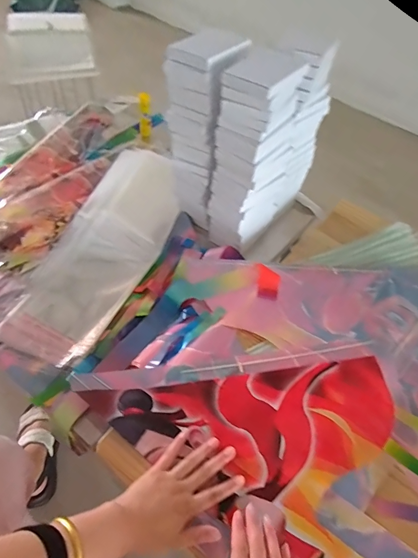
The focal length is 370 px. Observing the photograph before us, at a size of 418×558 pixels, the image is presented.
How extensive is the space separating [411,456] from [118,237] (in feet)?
2.133

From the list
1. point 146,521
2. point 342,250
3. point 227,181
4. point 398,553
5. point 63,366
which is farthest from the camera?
point 342,250

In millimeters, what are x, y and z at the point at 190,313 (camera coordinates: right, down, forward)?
(-34, 64, 692)

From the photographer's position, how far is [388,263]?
2.507ft

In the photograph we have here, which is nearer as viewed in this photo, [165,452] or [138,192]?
[165,452]

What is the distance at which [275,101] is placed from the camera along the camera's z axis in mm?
581

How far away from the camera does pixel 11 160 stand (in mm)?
929

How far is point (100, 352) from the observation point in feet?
2.124

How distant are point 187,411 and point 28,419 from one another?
0.618 metres

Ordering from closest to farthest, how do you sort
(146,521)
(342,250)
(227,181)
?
(146,521) → (227,181) → (342,250)

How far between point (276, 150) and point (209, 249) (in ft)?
0.814

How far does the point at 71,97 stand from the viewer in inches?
68.77

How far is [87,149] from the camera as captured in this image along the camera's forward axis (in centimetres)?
96.5

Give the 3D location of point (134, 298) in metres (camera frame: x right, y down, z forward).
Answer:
(-0.147, 0.039, 0.733)

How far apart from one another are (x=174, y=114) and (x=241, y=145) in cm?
14.8

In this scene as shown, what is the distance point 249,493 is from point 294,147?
0.608m

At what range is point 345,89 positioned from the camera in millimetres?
2296

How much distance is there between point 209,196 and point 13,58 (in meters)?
1.192

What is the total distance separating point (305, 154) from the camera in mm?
812

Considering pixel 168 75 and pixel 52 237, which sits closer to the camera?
pixel 168 75

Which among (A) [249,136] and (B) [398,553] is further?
(A) [249,136]

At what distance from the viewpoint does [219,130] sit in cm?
65.3

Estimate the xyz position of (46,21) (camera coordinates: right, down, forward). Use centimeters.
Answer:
(-64.4, -101.4, 149.7)
